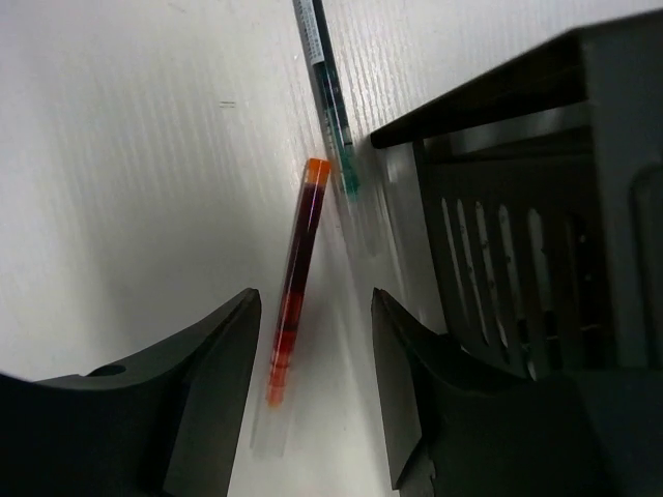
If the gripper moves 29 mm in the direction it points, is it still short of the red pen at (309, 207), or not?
yes
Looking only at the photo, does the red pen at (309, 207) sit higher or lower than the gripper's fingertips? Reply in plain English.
The red pen at (309, 207) is higher in the photo.
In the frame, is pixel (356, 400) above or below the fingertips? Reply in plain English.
In the frame, pixel (356, 400) is below the fingertips.
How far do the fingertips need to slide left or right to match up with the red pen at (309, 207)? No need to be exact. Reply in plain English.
It comes to 4 mm left.
